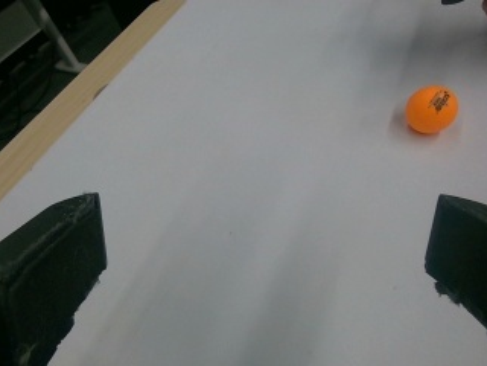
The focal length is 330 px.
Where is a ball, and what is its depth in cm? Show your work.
Pixel: (432, 109)
Edge pixels: (431, 86), (431, 134)
Size in pixels = 134 - 86 = 48 px
Real size ≈ 4.0 cm
Depth = focal length · real size / size in pixels = 330 · 4.0 / 48 = 27.5 cm
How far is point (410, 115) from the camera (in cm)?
28.3
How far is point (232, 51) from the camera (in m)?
0.43
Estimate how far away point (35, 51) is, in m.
1.86
